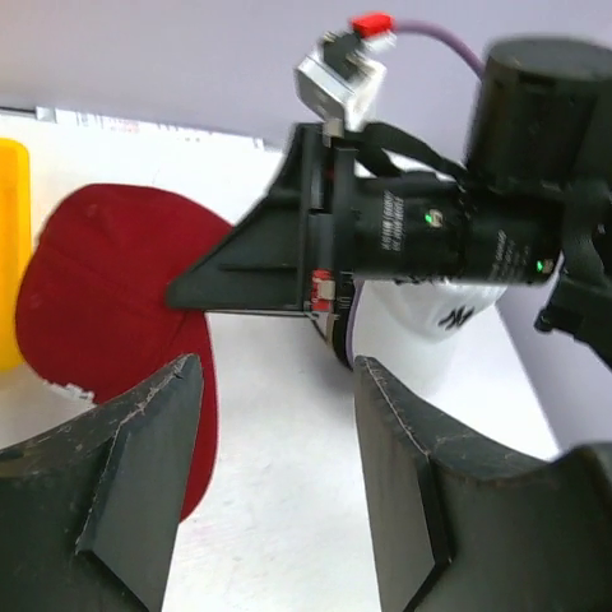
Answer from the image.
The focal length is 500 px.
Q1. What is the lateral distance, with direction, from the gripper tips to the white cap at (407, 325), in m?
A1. 0.124 m right, approximately.

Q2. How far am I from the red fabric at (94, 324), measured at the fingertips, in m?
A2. I estimate 0.179 m.

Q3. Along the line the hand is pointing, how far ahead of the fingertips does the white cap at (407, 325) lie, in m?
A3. Around 0.245 m to go.

